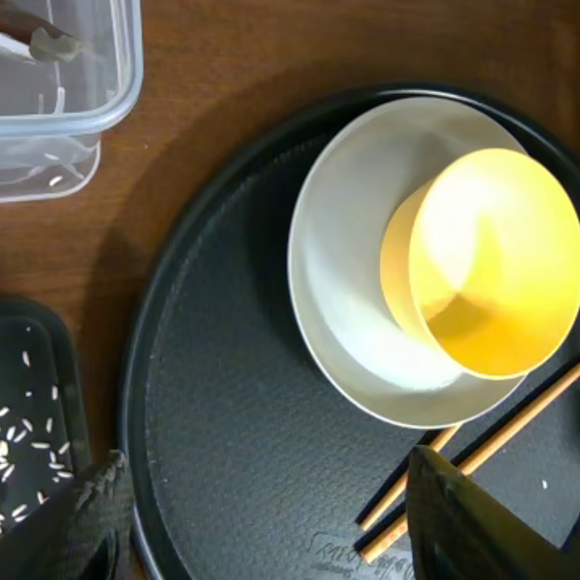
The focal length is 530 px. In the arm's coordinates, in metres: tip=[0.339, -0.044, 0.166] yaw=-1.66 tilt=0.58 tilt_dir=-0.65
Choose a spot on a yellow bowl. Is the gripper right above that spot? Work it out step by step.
Yellow bowl: pixel (482, 250)
Spot straight below the gripper: (153, 367)
Offset right in the picture ~ 0.199 m
Offset up in the picture ~ 0.068 m
Picture right, in the arm's axes = (cos(yaw), sin(yaw)) = (cos(-1.66), sin(-1.66)) = (-0.089, -0.996)
Picture up, in the arm's axes = (-sin(yaw), cos(yaw)) = (0.996, -0.089)
Move = offset right * picture right + offset up * picture up = 0.199 * (-0.089, -0.996) + 0.068 * (0.996, -0.089) = (0.050, -0.204) m
New position = tip + move = (0.339, -0.044) + (0.050, -0.204) = (0.389, -0.248) m
Length of the move = sqrt(0.050**2 + (-0.204)**2) = 0.210 m
Lined up (within 0.02 m)? 0.210 >= 0.02, so no
